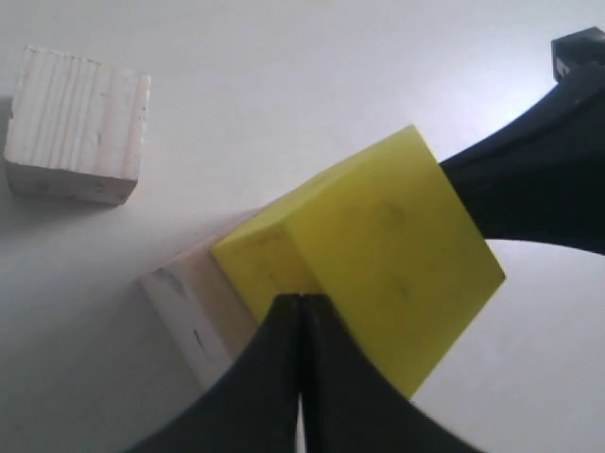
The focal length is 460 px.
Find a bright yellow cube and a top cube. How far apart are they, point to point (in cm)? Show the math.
Bright yellow cube: at (376, 235), depth ≈ 12.6 cm
Top cube: at (77, 126), depth ≈ 18.9 cm
Gap across the image ≈ 11.7 cm
Depth gap = 18.9 − 12.6 = 6.3 cm
Total distance = √(gap across the image² + depth gap²) = √(11.7² + 6.3²) = 13.3 cm
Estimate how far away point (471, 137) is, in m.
0.37
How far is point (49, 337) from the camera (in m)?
0.21
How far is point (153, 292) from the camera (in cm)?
21.9
